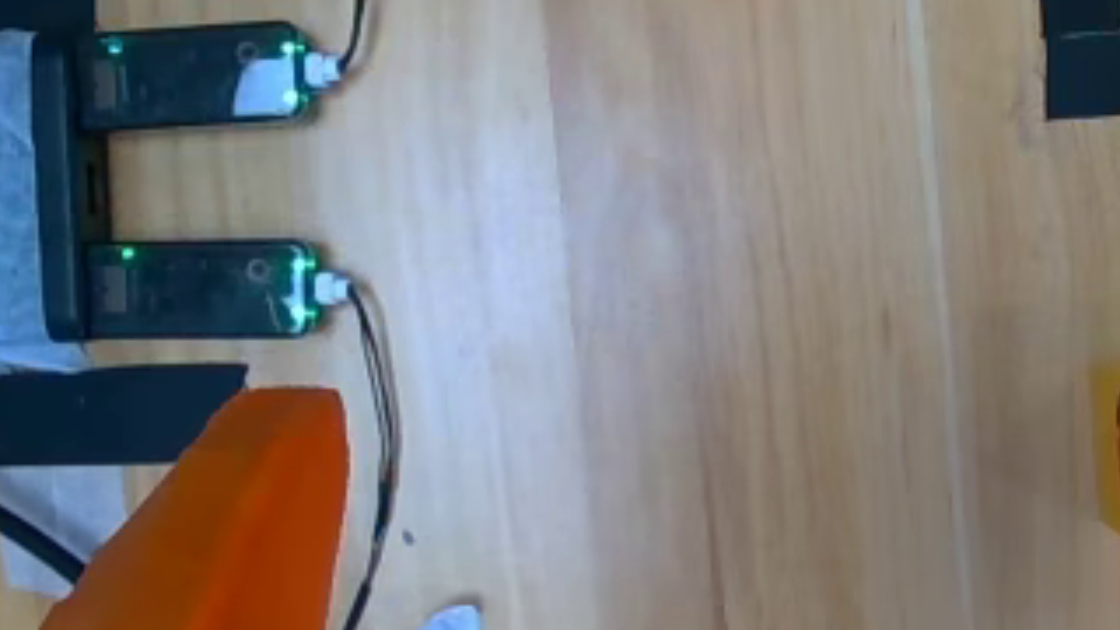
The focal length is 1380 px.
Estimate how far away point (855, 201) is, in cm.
33.5
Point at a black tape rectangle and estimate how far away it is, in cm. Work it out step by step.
Pixel: (110, 414)
Edge pixels: (71, 377), (72, 465)
Span in pixels = sqrt((72 - 71)^2 + (465 - 377)^2) = 88 px
Actual span ≈ 2.2 cm
Depth = focal length * actual span / span in pixels = 1380 * 2.2 / 88 = 34.5 cm
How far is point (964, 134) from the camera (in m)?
0.333
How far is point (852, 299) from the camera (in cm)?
33.6
